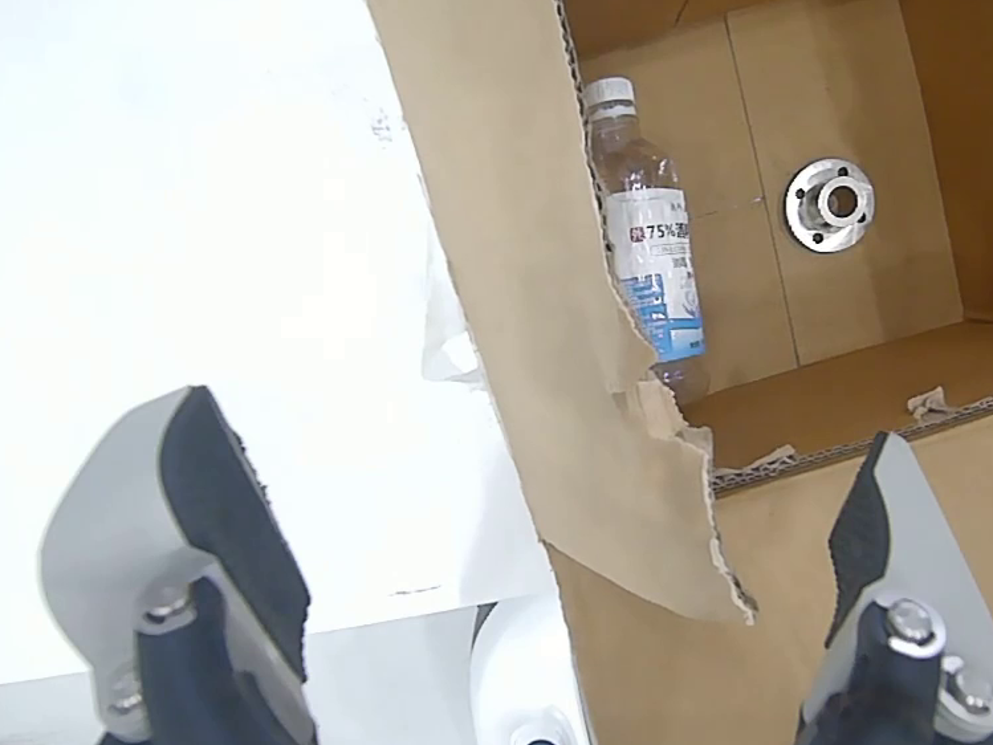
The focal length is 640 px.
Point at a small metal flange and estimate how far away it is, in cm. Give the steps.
Location: (827, 200)
Edge pixels: (829, 158), (829, 253)
Span in pixels = 253 - 158 = 95 px
True span ~ 5.8 cm
Distance = focal length * true span / span in pixels = 640 * 5.8 / 95 = 39.1 cm
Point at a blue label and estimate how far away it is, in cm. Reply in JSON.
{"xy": [651, 257], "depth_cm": 33.5}
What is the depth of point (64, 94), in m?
0.368
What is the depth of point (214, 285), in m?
0.392
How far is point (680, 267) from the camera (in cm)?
34.2
